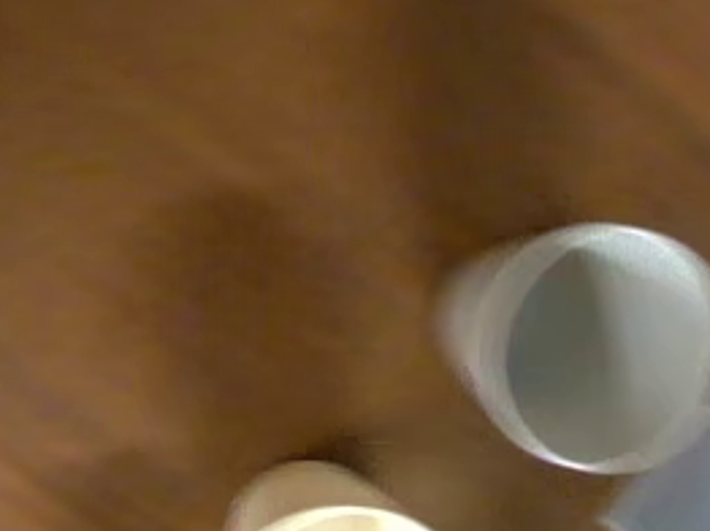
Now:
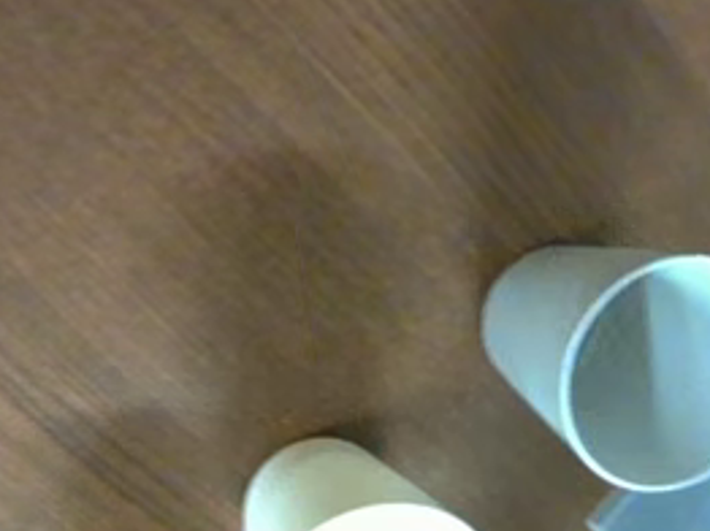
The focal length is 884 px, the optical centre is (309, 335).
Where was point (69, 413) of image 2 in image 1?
[55, 463]
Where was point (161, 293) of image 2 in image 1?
[124, 341]
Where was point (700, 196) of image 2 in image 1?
[652, 176]
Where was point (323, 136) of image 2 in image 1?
[256, 173]
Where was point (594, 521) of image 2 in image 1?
[611, 519]
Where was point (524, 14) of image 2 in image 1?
[433, 29]
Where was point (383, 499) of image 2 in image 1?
[326, 506]
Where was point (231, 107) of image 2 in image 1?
[164, 159]
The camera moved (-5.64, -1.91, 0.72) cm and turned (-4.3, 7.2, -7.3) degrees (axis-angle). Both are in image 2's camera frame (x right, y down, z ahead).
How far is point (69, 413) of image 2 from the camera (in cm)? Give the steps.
Same point in image 1: (55, 463)
Lens distortion: small
With the camera's turn undone = (55, 463) rotated by (4.3, -7.2, 7.3) degrees = (-79, 359)
Disparity in x = -79 - 69 = -148 px
Pixels from centre = -79 - 309 = -388 px
Depth = (focal length * move right - pixels from centre * move ahead) / disparity = (884 * (-5.64) - (-388) * 0.72) / (-148) = (-4985.76 - (-279.36)) / (-148) = -4706.4 / (-148) = 31.8 cm
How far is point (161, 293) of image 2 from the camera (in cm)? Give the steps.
Same point in image 1: (124, 341)
Lens distortion: small
With the camera's turn undone = (124, 341) rotated by (4.3, -7.2, 7.3) degrees = (9, 242)
Disparity in x = 9 - 161 = -152 px
Pixels from centre = 9 - 309 = -300 px
Depth = (focal length * move right - pixels from centre * move ahead) / disparity = (884 * (-5.64) - (-300) * 0.72) / (-152) = (-4985.76 - (-216)) / (-152) = -4769.76 / (-152) = 31.4 cm
